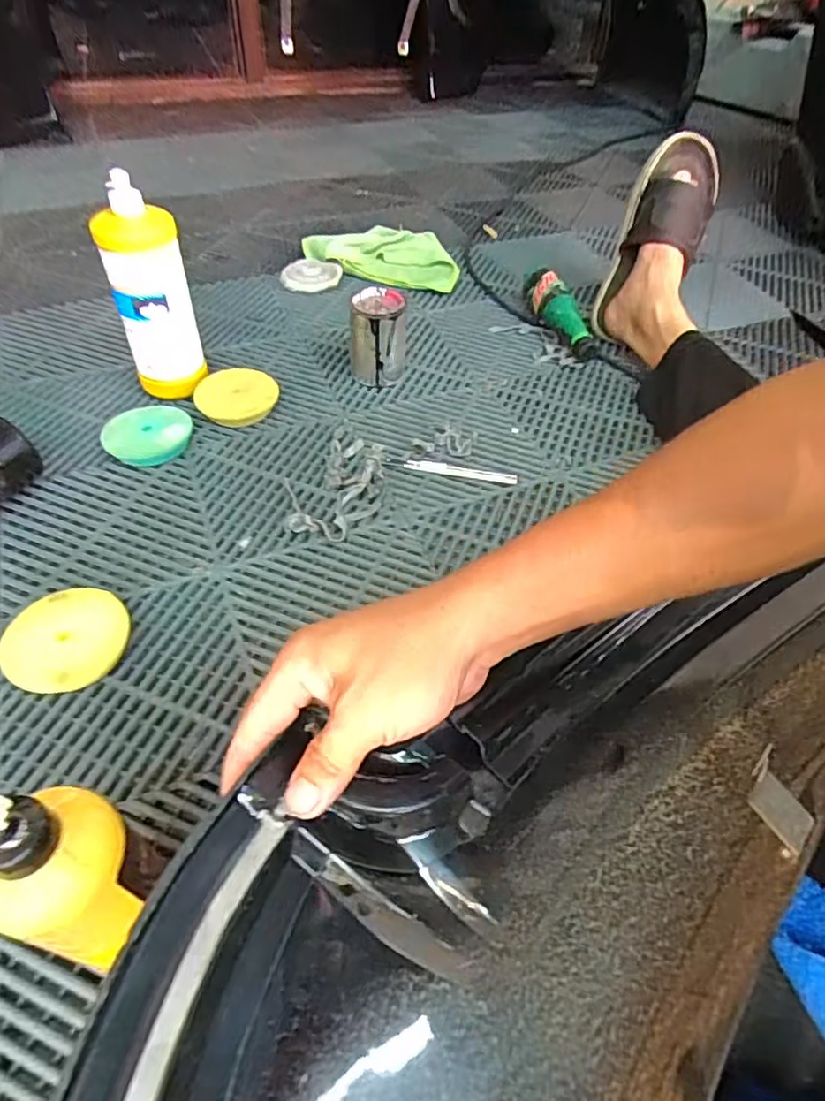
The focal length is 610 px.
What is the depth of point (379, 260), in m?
1.003
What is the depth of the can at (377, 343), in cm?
79.8
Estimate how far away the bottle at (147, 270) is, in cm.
69.8
